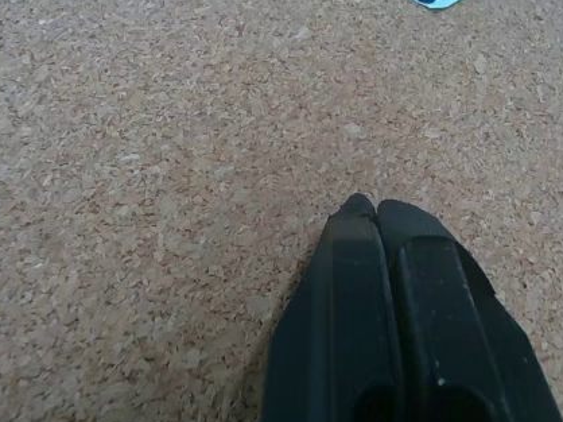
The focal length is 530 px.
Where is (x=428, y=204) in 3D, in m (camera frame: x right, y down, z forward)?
(0.031, -0.001, 0.110)

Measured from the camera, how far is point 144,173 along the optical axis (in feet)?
0.360

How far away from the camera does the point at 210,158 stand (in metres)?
0.113

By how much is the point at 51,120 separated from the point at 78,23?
33mm

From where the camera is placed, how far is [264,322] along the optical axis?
0.094 metres

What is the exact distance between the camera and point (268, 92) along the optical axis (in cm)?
12.5

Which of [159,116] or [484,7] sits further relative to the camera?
[484,7]

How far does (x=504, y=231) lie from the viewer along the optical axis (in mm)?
107

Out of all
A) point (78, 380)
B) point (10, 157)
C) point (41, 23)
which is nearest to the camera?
point (78, 380)

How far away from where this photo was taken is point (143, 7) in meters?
0.140

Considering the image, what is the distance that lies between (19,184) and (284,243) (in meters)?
0.052

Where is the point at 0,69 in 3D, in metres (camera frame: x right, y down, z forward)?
(-0.063, -0.032, 0.124)

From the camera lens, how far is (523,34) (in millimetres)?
146

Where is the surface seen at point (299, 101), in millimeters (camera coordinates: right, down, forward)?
(4, -26, 124)

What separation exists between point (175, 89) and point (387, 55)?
5.5cm

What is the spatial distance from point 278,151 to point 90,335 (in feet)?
0.166

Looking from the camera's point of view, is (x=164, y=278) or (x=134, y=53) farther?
(x=134, y=53)

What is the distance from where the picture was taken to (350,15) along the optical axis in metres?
0.145

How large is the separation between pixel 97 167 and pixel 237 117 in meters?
0.031

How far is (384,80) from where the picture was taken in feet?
0.428

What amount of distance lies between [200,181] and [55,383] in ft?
0.143

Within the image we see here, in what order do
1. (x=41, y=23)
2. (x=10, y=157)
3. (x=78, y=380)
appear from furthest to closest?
(x=41, y=23), (x=10, y=157), (x=78, y=380)

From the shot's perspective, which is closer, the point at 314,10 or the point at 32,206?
the point at 32,206
